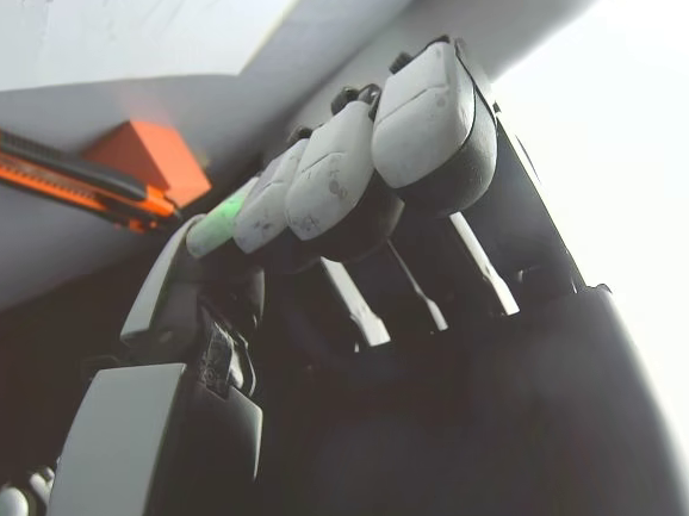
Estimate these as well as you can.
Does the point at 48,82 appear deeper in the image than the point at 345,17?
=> no
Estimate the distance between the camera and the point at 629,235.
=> 14.0 inches
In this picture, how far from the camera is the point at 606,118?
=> 12.8 inches
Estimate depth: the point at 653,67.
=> 11.3 inches
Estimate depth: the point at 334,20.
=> 12.7 inches
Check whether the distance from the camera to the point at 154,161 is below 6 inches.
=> no
